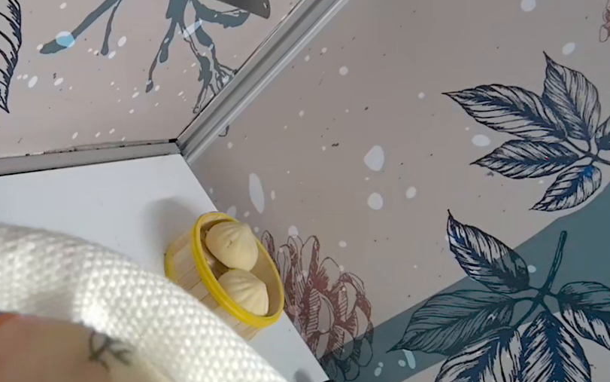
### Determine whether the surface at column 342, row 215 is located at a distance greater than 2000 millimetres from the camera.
nope

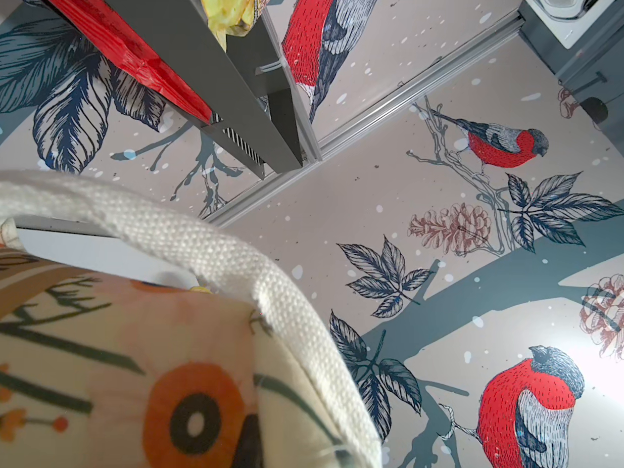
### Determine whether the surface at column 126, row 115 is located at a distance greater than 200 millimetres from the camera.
yep

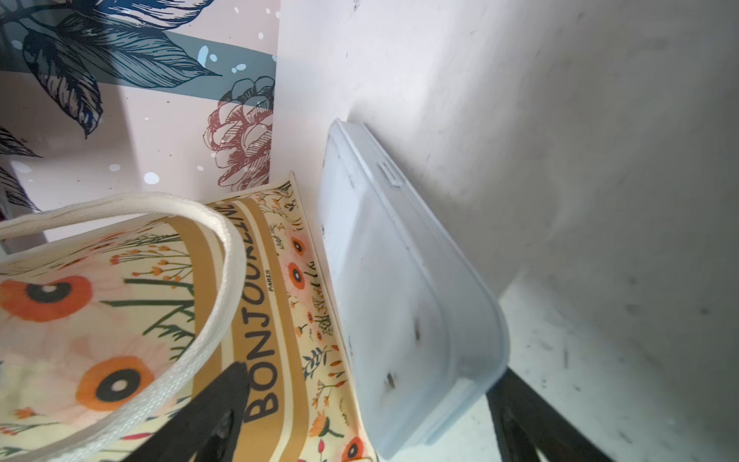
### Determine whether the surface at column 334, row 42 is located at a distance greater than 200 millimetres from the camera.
yep

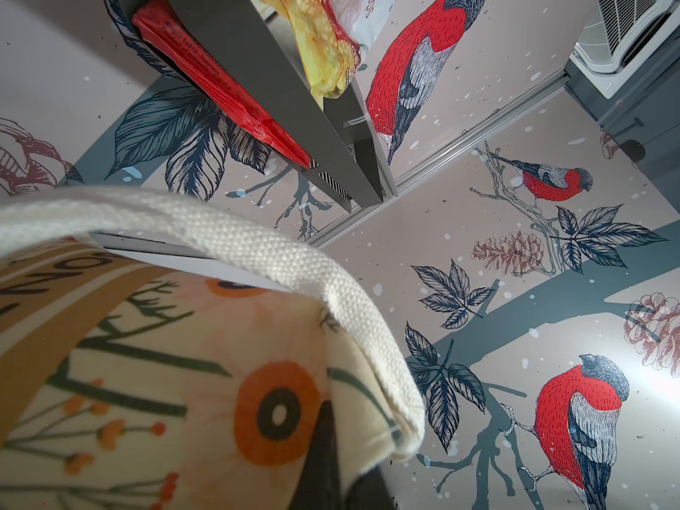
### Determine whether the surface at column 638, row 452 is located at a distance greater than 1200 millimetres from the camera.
nope

